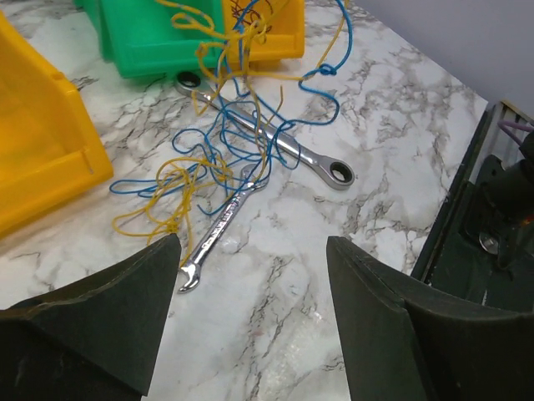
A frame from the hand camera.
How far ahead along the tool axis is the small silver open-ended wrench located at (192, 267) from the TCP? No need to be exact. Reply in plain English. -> The remaining forward travel before the fingers are even with the small silver open-ended wrench located at (192, 267) is 0.05 meters.
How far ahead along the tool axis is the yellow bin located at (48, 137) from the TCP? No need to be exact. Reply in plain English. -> The remaining forward travel before the fingers are even with the yellow bin located at (48, 137) is 0.14 meters.
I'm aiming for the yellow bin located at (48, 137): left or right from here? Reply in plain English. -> Relative to the gripper, the yellow bin located at (48, 137) is on the left.
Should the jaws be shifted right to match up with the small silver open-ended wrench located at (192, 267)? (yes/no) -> no
